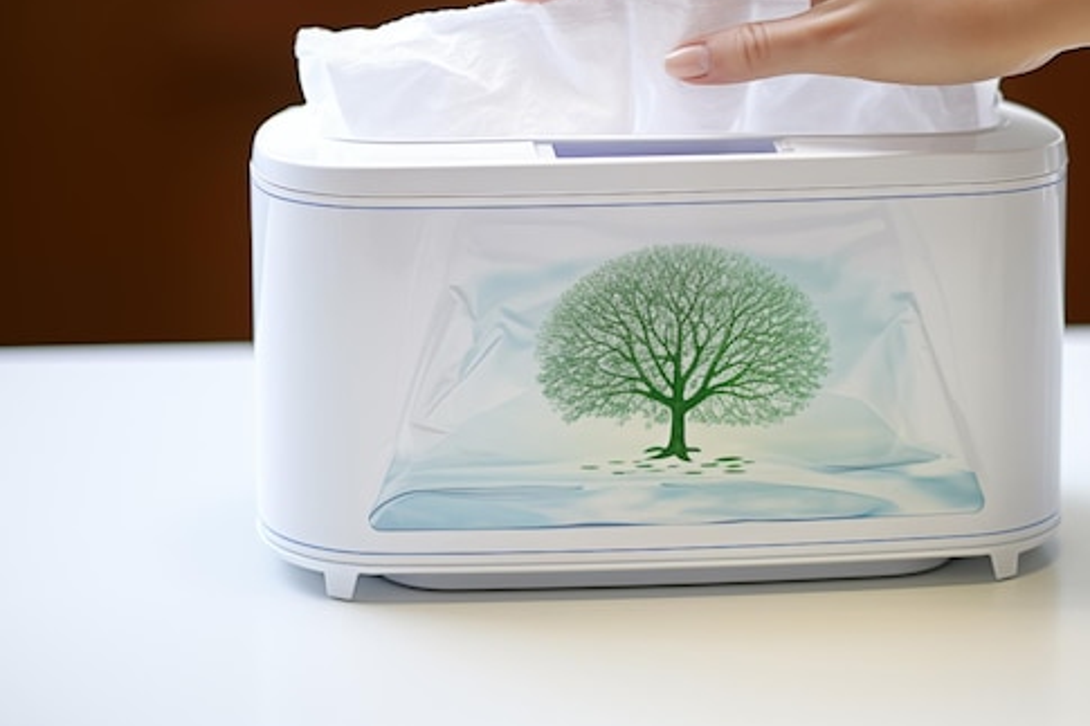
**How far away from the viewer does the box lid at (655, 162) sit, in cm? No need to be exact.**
Around 97 cm

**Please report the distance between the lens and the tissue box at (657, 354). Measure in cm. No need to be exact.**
Around 99 cm

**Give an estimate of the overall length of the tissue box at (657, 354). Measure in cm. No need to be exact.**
Around 24 cm

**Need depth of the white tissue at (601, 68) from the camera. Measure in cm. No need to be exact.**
Around 102 cm

